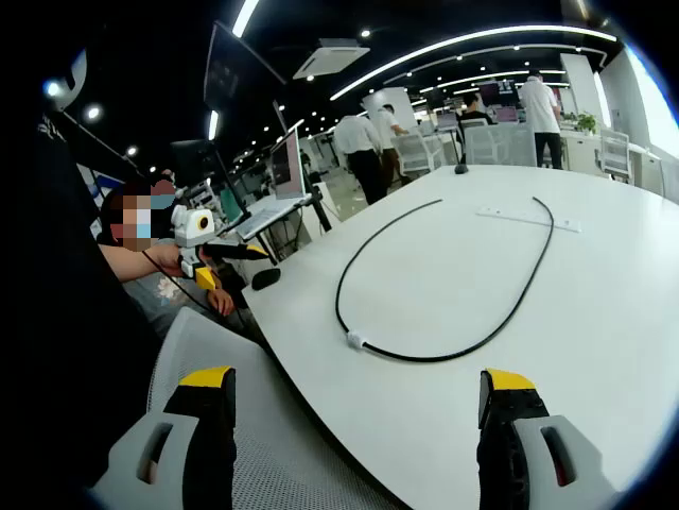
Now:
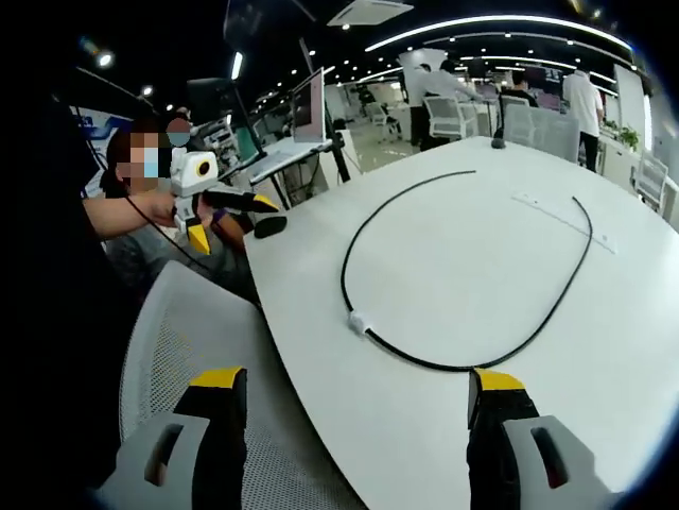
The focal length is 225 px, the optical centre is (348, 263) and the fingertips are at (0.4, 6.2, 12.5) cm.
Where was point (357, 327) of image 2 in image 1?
[355, 343]
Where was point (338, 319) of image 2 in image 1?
[338, 340]
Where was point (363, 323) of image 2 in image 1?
[359, 338]
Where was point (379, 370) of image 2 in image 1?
[379, 375]
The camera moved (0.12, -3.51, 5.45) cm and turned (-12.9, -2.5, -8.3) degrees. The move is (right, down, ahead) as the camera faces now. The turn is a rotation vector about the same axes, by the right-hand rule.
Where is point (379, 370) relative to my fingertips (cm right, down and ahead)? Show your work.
Same point in image 1: (379, 375)
Lens distortion: small
Corrected for the turn = (379, 375) rotated by (12.9, 2.5, 8.3) degrees = (374, 321)
Parallax in y = 321 - 370 = -49 px
Pixels from centre = 321 - 263 = 58 px
Depth = (focal length * move down - pixels from centre * move ahead) / parallax = (225 * (-3.51) - 58 * 5.45) / (-49) = (-789.75 - 316.1) / (-49) = -1105.85 / (-49) = 22.6 cm
Right of the camera: about 3.4 cm
Down from the camera: about 11.6 cm
From the fingertips = (right, down, depth) - fingertips = (3.4, 11.6, 22.6) - (0.4, 6.2, 12.5) = (3.0, 5.4, 10.1) cm
If I closed now, would that point be between the fingertips? no
